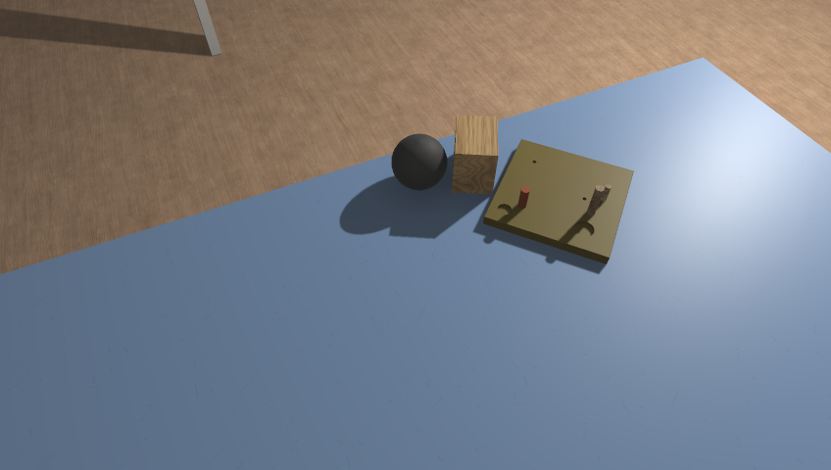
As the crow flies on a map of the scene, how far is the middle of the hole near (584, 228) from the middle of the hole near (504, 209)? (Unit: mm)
92
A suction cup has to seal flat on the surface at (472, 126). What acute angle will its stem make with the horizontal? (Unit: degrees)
90
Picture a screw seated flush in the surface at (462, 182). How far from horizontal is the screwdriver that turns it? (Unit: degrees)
0
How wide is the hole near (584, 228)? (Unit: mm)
22
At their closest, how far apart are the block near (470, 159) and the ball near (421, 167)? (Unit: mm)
8
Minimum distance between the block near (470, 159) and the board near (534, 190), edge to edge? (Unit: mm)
5
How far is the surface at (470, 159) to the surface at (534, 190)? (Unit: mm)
91
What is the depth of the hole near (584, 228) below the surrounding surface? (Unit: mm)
4
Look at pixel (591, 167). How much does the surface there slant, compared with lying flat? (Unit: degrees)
0
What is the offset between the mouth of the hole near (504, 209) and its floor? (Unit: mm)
4
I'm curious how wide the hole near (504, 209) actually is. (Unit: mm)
17
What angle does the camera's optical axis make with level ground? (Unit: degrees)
52
